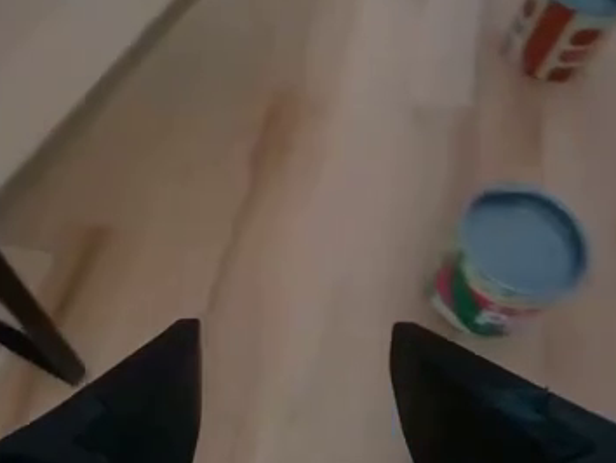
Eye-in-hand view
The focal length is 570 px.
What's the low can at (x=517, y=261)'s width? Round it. 6 cm wide.
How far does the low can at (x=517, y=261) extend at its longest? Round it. I'd guess 8 cm.
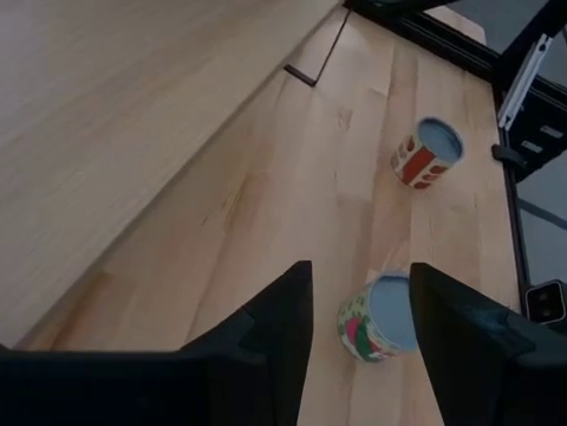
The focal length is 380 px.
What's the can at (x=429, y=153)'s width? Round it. 5 cm wide.
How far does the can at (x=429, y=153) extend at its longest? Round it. I'd guess 8 cm.
